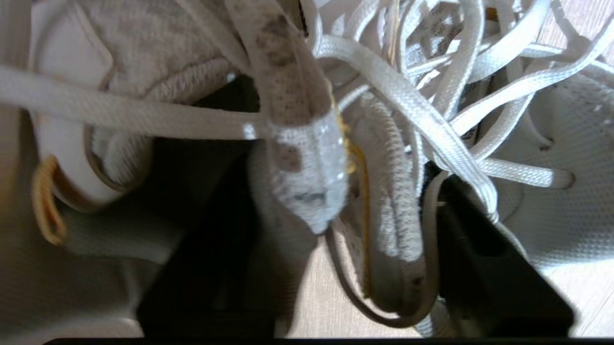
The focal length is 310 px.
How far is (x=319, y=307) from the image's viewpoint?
0.27 m

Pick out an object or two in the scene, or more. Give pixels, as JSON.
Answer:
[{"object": "shoes", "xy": [393, 215]}]
